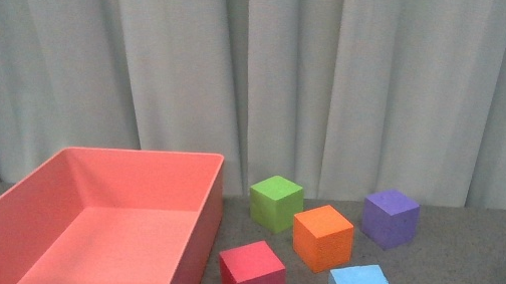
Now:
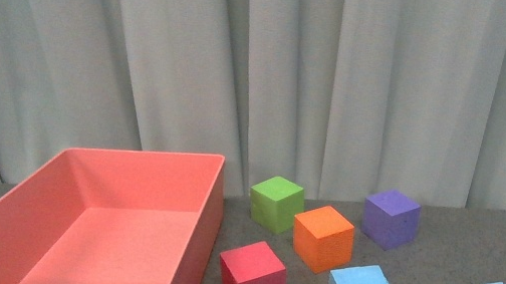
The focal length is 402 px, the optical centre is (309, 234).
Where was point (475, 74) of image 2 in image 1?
[474, 74]
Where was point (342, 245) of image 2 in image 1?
[342, 244]
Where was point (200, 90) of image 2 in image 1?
[199, 90]
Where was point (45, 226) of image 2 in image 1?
[44, 225]
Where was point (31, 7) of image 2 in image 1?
[30, 6]
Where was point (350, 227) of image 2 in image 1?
[350, 226]
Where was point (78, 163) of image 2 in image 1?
[77, 162]
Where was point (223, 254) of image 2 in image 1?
[222, 253]
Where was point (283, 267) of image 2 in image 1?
[283, 266]
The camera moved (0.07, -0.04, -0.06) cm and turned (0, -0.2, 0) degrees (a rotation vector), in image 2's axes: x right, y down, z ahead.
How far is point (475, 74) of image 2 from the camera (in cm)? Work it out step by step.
Same point in image 1: (474, 74)
Lens distortion: small
Without the rotation = (474, 74) rotated by (0, 0.2, 0) degrees = (476, 74)
Shift in x = 476 - 475 = 1 px, too small to triangulate
Estimated depth ≈ 59.5 cm
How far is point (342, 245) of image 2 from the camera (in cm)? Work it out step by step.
Same point in image 1: (342, 244)
Lens distortion: small
Without the rotation = (342, 244) rotated by (0, 0.2, 0) degrees = (343, 244)
Shift in x = 343 - 342 = 1 px, too small to triangulate
Estimated depth ≈ 55.2 cm
